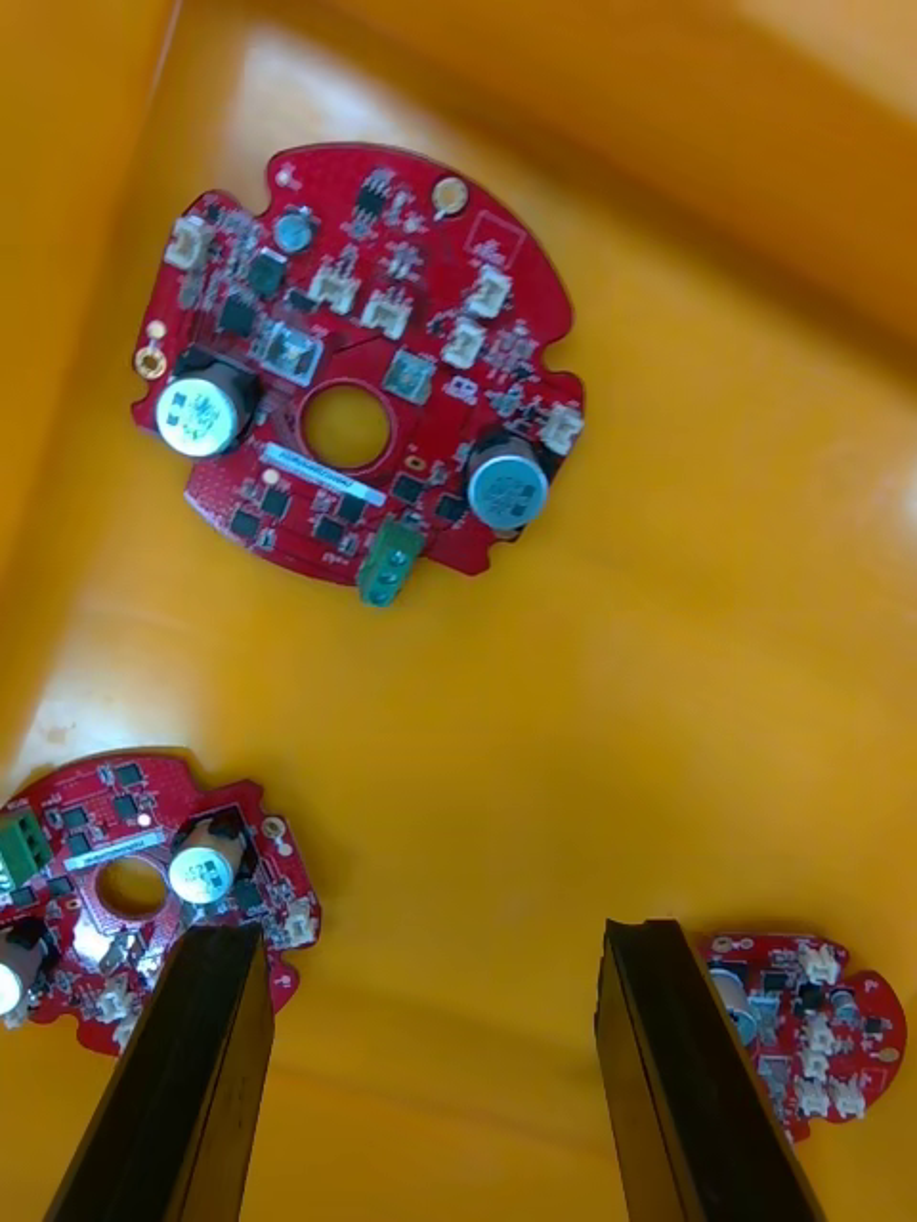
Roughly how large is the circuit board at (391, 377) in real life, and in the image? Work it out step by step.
True size: about 8.9 cm
Opposite edges: (158, 277), (568, 453)
Apparent size = sqrt((568 - 158)^2 + (453 - 277)^2) = 446 px
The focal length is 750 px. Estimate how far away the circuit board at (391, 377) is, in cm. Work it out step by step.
Depth = focal length * true size / apparent size = 750 * 8.9 / 446 = 15.0 cm
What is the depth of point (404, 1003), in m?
0.230
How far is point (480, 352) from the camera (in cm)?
15.4
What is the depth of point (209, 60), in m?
0.142
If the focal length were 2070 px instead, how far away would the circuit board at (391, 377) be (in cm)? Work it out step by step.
Depth = focal length * true size / apparent size = 2070 * 8.9 / 446 = 41.3 cm
